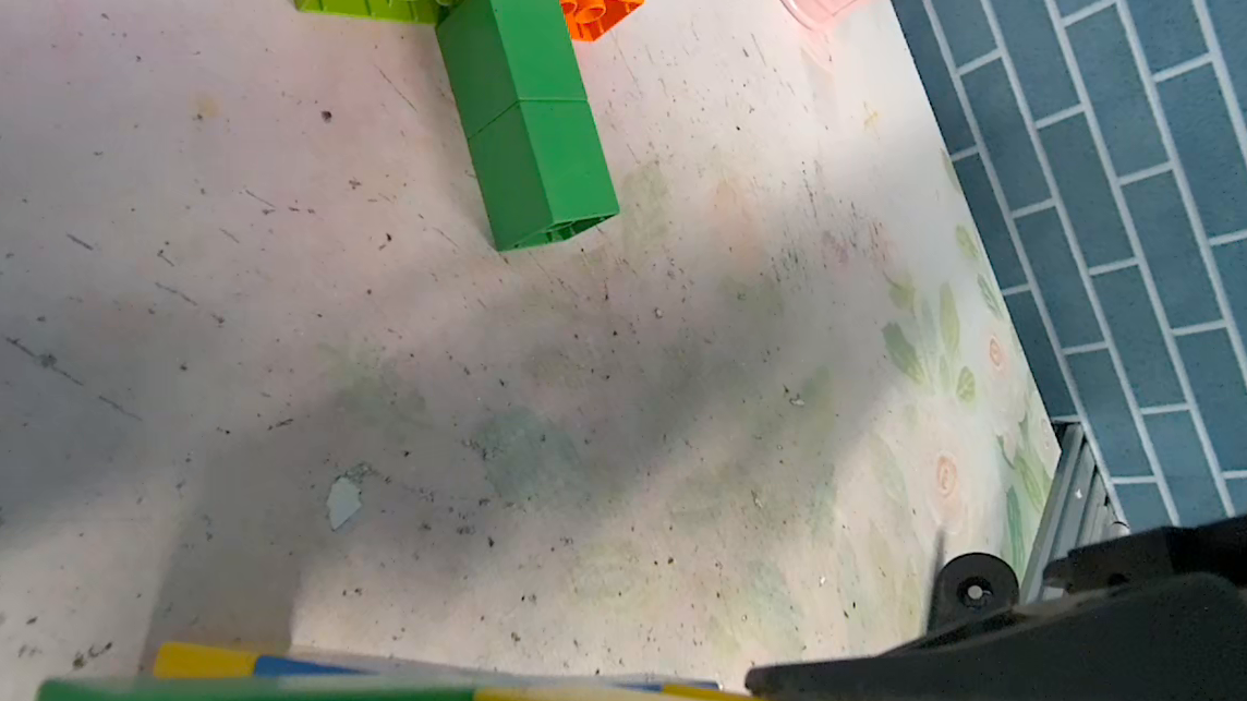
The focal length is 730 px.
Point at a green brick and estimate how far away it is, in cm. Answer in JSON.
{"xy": [546, 186], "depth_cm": 23.7}
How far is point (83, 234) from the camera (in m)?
0.173
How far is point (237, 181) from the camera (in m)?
0.200
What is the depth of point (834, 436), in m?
0.379
